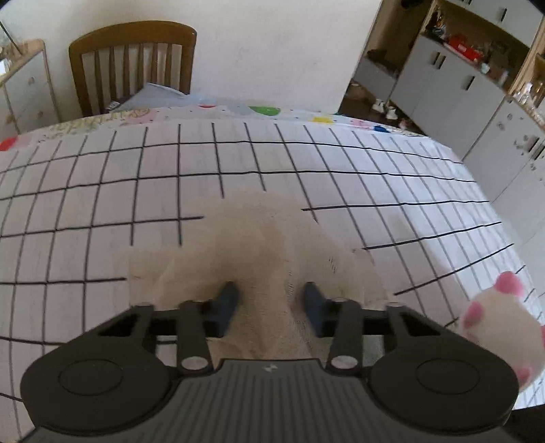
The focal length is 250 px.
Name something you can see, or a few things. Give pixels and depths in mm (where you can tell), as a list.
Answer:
- checked tablecloth [102, 190]: 192 mm
- white gauze cloth [272, 245]
- wooden chair [133, 33]: 520 mm

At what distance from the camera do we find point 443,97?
1.525 meters

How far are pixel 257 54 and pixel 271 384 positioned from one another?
3.398ft

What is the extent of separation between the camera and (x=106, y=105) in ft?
2.332

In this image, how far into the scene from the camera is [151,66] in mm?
652

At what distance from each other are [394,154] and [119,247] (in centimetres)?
35.3

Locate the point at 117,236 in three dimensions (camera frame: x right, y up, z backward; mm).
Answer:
(-118, -7, -173)

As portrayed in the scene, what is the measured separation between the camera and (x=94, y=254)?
0.160 metres

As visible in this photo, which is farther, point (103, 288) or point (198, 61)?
point (198, 61)

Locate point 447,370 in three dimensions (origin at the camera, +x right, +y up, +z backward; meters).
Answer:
(0.046, -0.037, -0.047)

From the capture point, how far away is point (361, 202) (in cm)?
24.8

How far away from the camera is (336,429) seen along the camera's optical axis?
1.46 inches

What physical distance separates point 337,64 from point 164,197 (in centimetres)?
108.0

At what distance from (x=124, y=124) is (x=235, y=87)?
0.801 m

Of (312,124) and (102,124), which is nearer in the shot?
(102,124)

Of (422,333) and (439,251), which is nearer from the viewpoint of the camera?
(422,333)

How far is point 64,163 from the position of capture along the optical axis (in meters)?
0.198

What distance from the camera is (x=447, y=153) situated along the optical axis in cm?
39.1
